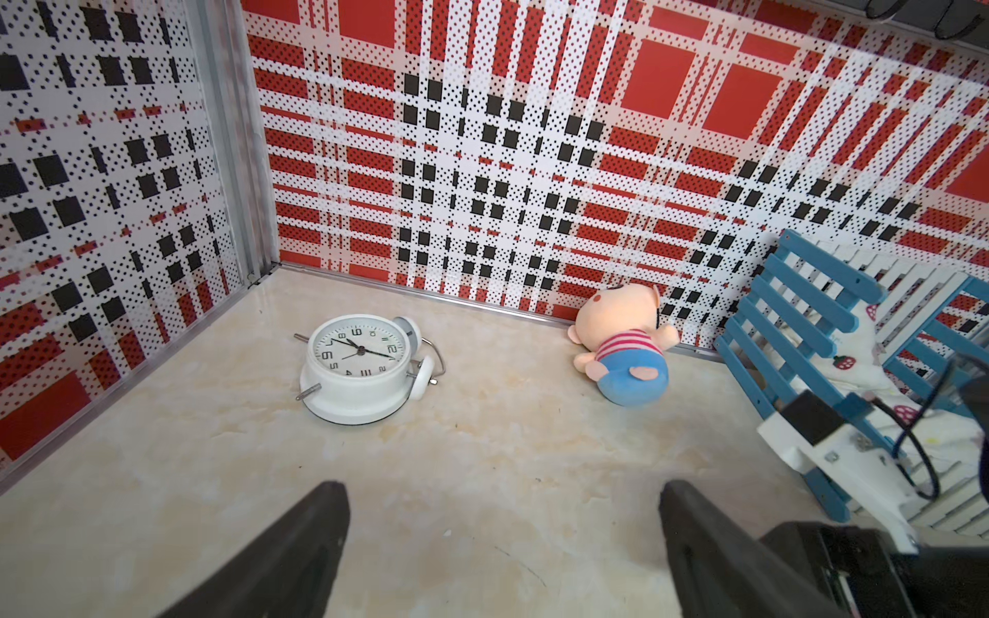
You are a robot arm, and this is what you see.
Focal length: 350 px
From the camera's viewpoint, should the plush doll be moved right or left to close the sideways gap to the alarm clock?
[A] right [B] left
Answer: B
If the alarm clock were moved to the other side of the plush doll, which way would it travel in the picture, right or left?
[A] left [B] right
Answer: B
